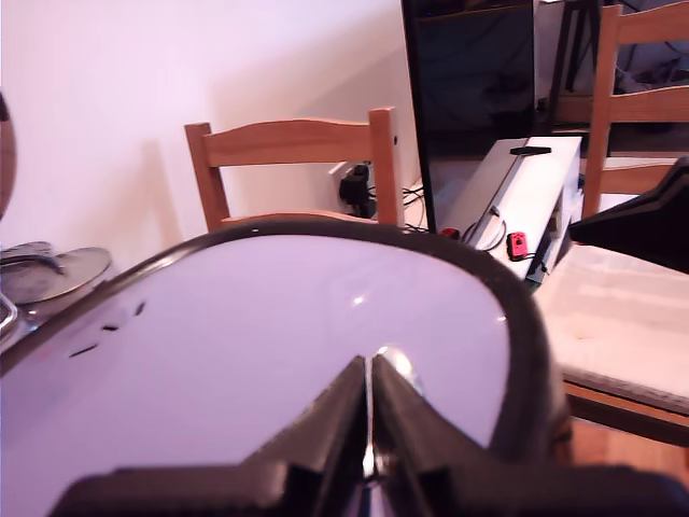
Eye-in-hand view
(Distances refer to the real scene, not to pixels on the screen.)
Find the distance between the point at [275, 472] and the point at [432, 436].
Just about 3.8 cm.
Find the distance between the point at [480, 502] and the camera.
It's 5.2 cm away.
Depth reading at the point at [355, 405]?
Estimated at 10.3 cm.
